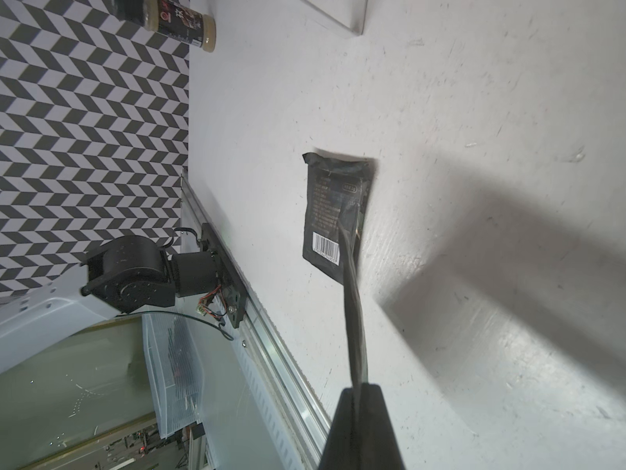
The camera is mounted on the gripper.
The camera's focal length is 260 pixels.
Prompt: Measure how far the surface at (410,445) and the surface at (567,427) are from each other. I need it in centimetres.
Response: 9.3

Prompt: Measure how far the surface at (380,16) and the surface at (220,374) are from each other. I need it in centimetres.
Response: 51.8

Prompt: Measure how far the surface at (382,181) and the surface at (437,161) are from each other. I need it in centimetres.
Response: 3.8

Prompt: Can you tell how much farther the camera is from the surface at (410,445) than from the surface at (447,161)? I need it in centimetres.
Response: 2.8

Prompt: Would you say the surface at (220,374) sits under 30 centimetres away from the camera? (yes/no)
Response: No

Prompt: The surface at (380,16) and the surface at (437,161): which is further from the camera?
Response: surface at (380,16)

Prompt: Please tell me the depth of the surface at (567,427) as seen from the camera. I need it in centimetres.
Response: 9.3

